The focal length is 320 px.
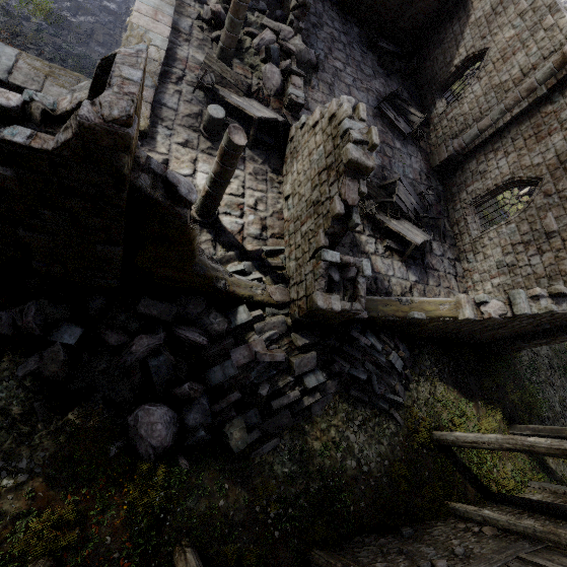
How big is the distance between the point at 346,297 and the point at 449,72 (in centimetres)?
1770

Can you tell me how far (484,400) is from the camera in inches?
497

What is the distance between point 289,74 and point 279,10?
3892 mm

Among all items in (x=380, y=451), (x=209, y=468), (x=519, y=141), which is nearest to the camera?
(x=209, y=468)

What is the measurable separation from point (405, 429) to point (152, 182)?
1014 centimetres

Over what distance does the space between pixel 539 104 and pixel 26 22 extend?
18.9 m

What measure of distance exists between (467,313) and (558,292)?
2.66 meters

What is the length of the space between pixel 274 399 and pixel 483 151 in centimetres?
1550

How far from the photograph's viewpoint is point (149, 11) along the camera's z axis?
12030 mm

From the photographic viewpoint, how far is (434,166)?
678 inches

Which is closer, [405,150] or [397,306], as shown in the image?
[397,306]

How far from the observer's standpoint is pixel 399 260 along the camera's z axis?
1354 cm

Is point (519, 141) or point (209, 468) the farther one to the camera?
point (519, 141)

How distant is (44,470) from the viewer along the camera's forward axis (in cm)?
605

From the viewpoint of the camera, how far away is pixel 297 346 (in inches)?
345

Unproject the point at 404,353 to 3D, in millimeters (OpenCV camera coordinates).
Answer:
(4105, 2383, 10791)

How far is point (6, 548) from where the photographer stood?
5411 millimetres

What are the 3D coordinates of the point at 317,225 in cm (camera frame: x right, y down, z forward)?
(98, -161, 914)

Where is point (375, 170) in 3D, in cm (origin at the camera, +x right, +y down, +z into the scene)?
(434, -524, 1516)

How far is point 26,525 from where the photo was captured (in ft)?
18.5

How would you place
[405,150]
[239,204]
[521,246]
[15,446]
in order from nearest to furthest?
1. [15,446]
2. [239,204]
3. [521,246]
4. [405,150]

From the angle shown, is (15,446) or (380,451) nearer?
(15,446)

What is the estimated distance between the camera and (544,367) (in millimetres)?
15960
